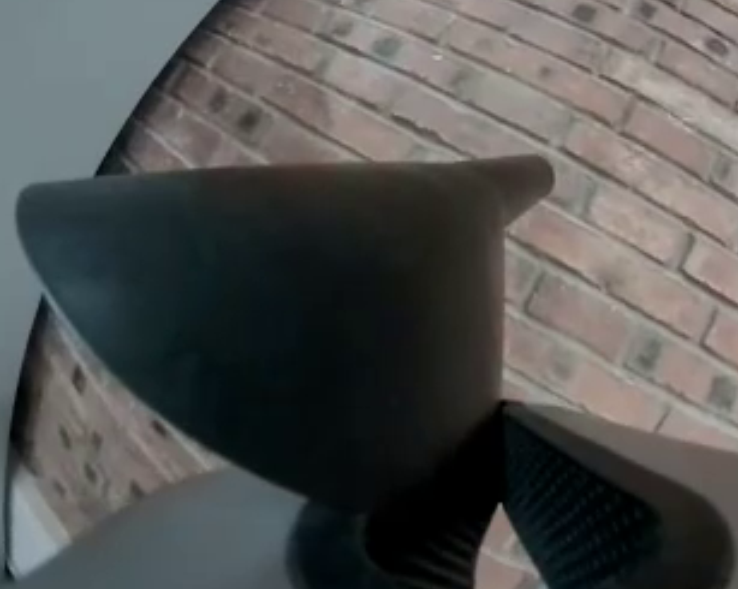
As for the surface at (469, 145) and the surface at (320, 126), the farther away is the surface at (320, 126).
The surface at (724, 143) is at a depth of 25.4 cm.
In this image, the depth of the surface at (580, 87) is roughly 31.5 cm.
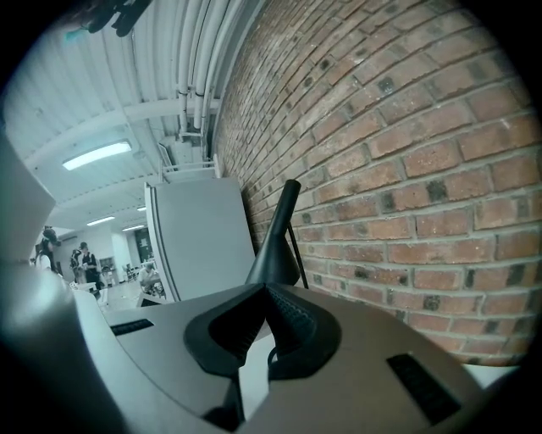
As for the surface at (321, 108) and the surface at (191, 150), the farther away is the surface at (191, 150).
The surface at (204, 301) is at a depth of 7.0 cm.
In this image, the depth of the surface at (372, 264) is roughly 25.8 cm.
